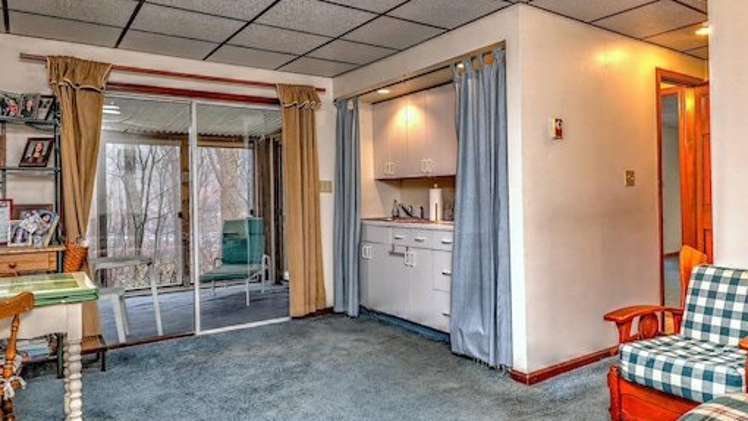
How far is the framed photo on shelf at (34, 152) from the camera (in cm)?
390.8
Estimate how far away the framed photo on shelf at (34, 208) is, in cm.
391.8
